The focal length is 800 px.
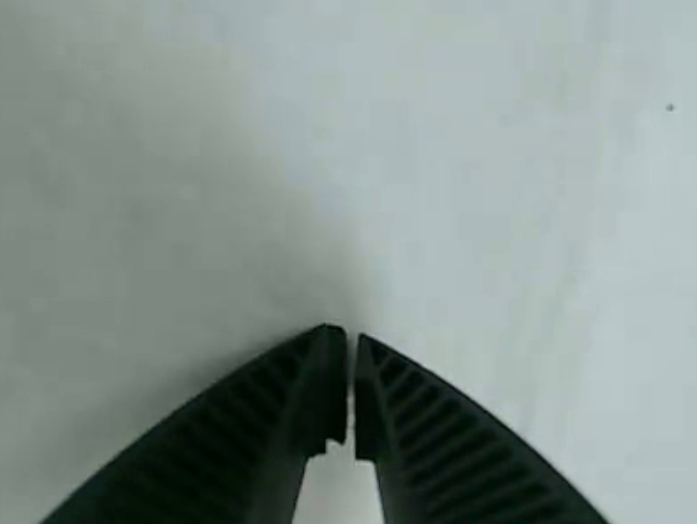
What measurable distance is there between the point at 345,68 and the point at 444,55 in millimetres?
14

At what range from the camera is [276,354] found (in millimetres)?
114

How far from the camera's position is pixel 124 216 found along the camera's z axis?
114 mm

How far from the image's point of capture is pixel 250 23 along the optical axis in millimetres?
110

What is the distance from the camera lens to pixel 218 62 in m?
0.111

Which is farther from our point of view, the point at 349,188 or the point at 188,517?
the point at 349,188

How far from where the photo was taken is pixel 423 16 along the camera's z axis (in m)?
0.112

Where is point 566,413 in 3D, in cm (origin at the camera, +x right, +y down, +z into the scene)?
(3.5, 2.4, 12.8)

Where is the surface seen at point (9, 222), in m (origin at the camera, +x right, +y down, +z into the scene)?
(-0.047, -0.006, 0.113)

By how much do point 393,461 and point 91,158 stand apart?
58 mm

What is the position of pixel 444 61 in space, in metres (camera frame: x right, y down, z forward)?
(0.014, -0.029, 0.114)

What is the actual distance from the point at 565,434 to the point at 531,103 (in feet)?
0.176

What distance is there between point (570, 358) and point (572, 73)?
44mm

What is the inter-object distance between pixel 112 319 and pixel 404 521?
2.05 inches

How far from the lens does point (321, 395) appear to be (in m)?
0.114

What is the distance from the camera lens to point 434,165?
4.61 inches

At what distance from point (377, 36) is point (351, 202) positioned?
24mm

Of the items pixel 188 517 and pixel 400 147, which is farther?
pixel 400 147

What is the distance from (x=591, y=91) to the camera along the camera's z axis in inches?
4.61

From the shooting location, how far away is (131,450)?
100 millimetres
